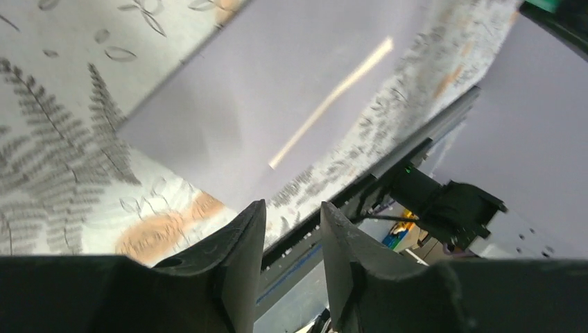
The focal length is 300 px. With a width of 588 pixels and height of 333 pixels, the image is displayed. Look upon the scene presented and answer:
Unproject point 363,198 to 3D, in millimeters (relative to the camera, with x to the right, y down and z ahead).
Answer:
(96, 40, 420)

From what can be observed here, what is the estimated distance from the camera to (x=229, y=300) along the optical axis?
73mm

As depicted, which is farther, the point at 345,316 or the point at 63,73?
the point at 63,73

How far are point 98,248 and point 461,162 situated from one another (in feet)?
2.591

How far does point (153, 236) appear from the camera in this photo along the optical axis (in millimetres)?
173

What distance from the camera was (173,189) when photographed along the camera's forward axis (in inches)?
6.42

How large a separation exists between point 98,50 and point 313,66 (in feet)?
0.392

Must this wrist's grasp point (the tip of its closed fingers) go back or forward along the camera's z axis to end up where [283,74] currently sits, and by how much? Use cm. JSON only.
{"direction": "forward", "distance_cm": 2.4}

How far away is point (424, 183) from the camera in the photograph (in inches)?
17.93

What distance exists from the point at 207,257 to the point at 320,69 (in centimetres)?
15.2

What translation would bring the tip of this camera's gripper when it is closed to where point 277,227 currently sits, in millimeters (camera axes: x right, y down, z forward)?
(-16, 37, 139)

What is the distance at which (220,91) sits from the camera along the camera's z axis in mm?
148

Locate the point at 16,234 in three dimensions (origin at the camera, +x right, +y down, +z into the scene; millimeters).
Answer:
(-110, 25, 117)

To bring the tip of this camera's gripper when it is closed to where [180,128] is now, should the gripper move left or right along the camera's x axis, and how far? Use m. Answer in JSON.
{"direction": "left", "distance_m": 0.053}

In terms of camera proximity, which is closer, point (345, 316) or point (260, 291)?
point (345, 316)

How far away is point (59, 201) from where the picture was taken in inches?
4.78

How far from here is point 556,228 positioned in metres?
0.655

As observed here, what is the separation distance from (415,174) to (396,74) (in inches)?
9.03

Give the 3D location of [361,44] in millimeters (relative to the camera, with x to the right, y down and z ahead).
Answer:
(47, -89, 212)

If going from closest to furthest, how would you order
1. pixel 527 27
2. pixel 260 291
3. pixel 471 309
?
1. pixel 471 309
2. pixel 260 291
3. pixel 527 27

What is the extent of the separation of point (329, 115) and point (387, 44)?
2.93 inches

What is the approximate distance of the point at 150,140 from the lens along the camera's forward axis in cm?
13.5

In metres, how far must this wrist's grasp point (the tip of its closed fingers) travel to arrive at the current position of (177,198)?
0.068

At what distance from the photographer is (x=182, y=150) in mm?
152

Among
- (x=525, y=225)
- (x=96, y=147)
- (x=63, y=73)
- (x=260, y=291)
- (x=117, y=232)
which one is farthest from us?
(x=525, y=225)

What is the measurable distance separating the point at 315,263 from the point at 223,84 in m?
0.363
